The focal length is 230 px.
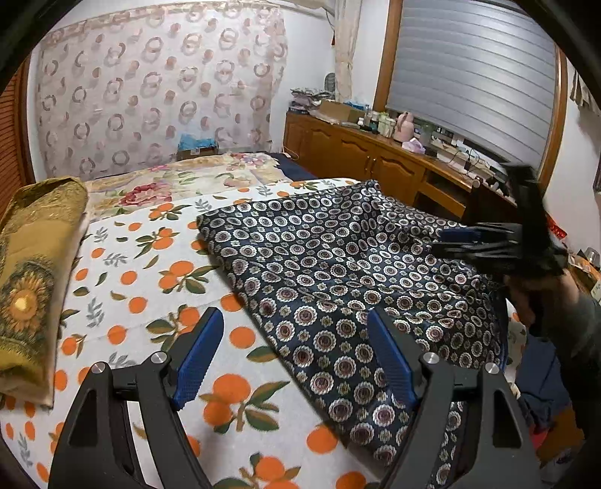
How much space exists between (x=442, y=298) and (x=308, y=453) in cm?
18.3

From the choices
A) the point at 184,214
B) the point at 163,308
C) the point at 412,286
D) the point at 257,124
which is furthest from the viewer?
the point at 257,124

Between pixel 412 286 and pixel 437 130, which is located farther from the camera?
pixel 437 130

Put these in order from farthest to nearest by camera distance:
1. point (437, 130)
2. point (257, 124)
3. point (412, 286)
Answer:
point (257, 124)
point (437, 130)
point (412, 286)

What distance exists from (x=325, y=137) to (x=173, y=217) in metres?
1.663

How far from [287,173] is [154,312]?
1.082 meters

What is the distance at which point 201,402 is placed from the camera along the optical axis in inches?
4.96

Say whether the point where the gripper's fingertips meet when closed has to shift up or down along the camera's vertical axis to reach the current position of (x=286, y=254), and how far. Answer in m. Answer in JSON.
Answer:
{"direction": "up", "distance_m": 0.036}

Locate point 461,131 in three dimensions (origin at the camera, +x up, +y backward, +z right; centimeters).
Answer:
(86.7, -114.9, 117.0)

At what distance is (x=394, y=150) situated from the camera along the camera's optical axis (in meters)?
1.213

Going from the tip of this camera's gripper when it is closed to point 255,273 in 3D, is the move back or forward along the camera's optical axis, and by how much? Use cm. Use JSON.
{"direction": "forward", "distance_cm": 7.2}

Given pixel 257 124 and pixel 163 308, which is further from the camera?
pixel 257 124

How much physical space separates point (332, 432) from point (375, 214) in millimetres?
268

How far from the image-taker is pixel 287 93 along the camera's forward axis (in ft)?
5.900

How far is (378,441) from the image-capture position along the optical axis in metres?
0.104

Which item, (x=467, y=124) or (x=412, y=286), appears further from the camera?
(x=467, y=124)

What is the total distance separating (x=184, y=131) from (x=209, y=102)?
316mm

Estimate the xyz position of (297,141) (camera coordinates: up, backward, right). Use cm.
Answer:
(103.5, -194.4, 2.3)

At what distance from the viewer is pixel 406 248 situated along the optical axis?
279mm

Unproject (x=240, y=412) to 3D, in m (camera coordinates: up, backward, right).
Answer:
(-0.104, -0.127, -0.036)

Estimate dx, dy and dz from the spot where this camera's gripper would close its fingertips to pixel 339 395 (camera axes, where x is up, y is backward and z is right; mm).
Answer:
(-57, -1, 29)

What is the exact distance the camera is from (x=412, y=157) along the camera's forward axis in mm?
1128

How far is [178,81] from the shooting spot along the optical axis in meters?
1.259

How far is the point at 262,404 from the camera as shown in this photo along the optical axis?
13.3cm

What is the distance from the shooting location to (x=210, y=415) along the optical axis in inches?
4.76

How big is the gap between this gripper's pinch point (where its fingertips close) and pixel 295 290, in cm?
5.9

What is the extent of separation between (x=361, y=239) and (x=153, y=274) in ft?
0.800
